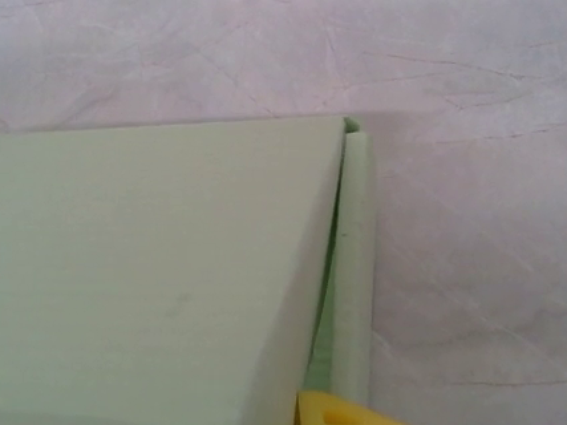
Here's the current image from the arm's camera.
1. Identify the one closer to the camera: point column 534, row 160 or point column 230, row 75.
point column 534, row 160
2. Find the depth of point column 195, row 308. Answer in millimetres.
83
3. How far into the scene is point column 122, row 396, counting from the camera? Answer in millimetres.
68
